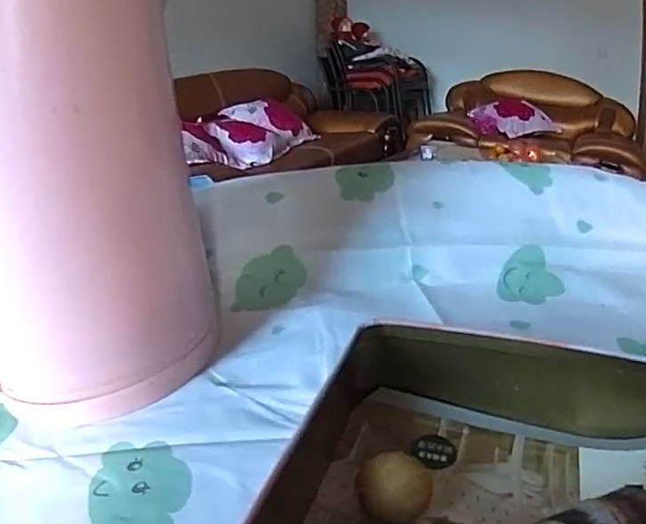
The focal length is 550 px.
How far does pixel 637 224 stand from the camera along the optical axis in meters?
0.41

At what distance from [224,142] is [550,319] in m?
2.45

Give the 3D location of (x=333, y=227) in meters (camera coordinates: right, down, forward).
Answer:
(0.007, -0.024, 0.387)

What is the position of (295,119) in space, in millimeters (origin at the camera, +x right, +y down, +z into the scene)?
(-162, -865, 3222)

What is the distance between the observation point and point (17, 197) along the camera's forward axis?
21.0 centimetres

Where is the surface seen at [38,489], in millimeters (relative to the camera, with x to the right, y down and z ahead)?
(-125, 91, 200)

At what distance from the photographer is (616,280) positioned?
36.4 cm

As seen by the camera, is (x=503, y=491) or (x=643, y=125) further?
(x=643, y=125)

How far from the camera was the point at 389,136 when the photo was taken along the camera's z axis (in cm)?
354.5

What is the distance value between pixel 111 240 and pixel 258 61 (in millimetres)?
3833

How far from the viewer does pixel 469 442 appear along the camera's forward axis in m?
0.21

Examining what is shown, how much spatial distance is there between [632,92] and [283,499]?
441.7cm

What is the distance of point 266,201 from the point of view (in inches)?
15.67

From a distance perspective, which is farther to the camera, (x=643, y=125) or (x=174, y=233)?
(x=643, y=125)

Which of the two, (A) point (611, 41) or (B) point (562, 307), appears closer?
(B) point (562, 307)

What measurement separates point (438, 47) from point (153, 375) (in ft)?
14.51

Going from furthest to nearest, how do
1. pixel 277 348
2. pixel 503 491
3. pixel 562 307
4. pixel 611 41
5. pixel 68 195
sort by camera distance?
pixel 611 41 > pixel 562 307 > pixel 277 348 > pixel 68 195 > pixel 503 491

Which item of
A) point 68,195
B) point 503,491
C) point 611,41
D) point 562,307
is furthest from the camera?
point 611,41

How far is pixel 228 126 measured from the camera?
272.4cm

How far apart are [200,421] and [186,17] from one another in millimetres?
3415

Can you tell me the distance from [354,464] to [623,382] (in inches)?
4.54

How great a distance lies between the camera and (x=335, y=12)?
14.352 feet

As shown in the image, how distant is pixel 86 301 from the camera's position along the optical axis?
0.23 metres
